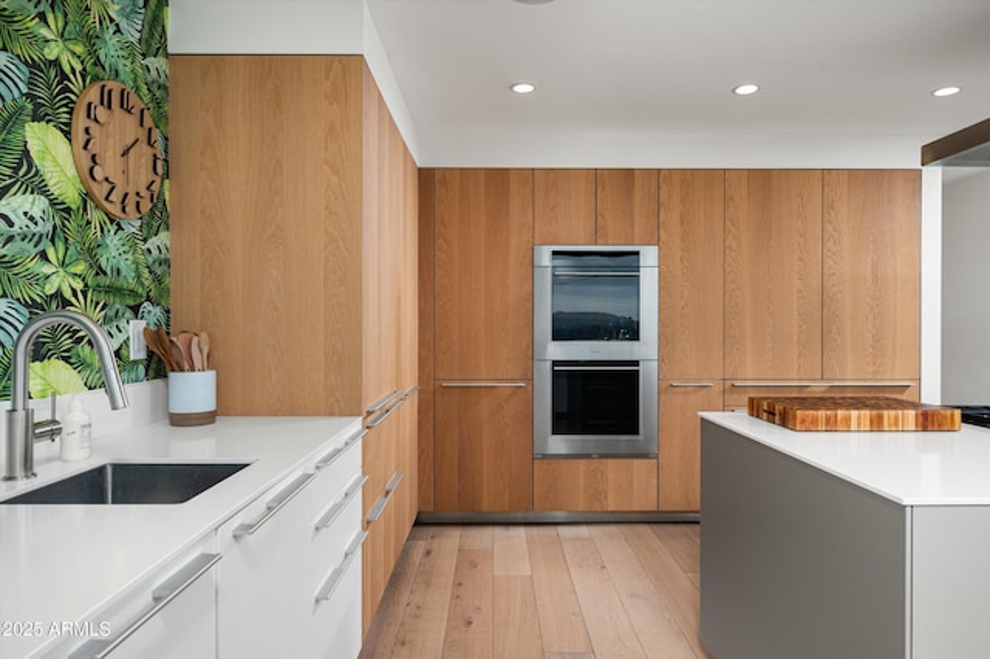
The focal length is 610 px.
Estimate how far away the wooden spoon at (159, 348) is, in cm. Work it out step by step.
Edges: (158, 326), (167, 372)
Real size parallel to the image plane ≈ 14.6 cm
Apparent size = √((167 − 158)² + (372 − 326)²) = 47 px
Distance = focal length × real size / apparent size = 610 × 14.6 / 47 = 189.5 cm
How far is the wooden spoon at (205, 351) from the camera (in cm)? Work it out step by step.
Edges: (204, 331), (206, 370)
Real size parallel to the image plane ≈ 12.8 cm
Apparent size = √((206 − 204)² + (370 − 331)²) = 39 px
Distance = focal length × real size / apparent size = 610 × 12.8 / 39 = 200.2 cm
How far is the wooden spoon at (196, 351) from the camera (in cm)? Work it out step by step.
Edges: (194, 336), (199, 370)
Real size parallel to the image plane ≈ 11.5 cm
Apparent size = √((199 − 194)² + (370 − 336)²) = 34 px
Distance = focal length × real size / apparent size = 610 × 11.5 / 34 = 206.3 cm
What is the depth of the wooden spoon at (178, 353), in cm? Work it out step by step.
Edges: (177, 335), (183, 371)
Real size parallel to the image plane ≈ 11.6 cm
Apparent size = √((183 − 177)² + (371 − 335)²) = 36 px
Distance = focal length × real size / apparent size = 610 × 11.6 / 36 = 196.6 cm
